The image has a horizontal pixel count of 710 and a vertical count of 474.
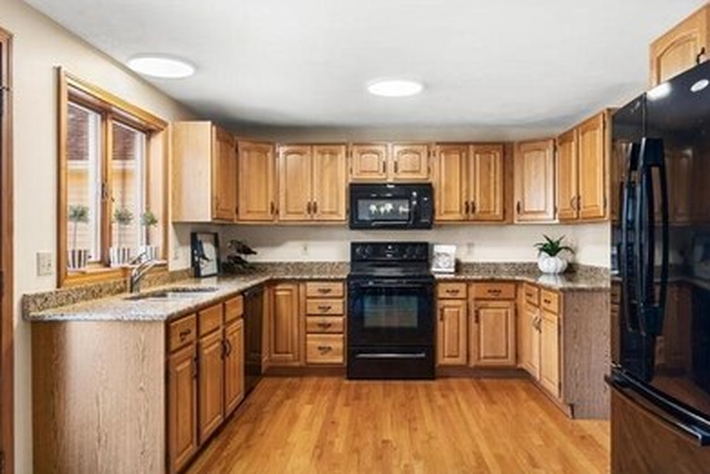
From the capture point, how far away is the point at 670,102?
1.80m

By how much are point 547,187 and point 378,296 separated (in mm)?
1733

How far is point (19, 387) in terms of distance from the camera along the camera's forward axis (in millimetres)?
2387

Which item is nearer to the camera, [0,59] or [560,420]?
[0,59]

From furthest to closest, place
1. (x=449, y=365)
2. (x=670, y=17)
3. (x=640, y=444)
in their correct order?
(x=449, y=365)
(x=670, y=17)
(x=640, y=444)

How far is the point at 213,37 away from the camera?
2730mm

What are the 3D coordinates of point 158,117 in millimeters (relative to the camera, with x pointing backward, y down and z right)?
(-3867, -860, -1398)

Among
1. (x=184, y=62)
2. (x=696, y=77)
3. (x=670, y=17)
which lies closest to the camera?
(x=696, y=77)

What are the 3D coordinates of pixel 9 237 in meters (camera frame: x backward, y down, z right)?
(-2.31, 0.00, -1.45)

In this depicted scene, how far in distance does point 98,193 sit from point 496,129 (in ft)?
11.3

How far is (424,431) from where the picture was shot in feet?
11.0

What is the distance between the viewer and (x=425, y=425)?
3463mm

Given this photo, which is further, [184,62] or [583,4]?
[184,62]

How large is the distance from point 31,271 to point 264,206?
2.48 meters

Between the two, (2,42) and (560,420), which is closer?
(2,42)

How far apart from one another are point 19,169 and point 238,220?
8.04 ft

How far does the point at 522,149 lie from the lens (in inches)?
186

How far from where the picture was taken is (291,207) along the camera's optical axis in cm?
487

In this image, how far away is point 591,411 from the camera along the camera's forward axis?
142 inches

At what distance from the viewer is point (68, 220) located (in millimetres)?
2802

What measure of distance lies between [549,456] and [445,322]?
1.70 metres

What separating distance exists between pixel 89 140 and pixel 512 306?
3.39 metres

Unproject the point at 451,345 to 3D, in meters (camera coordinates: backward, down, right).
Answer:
(-4.56, 0.92, 0.82)
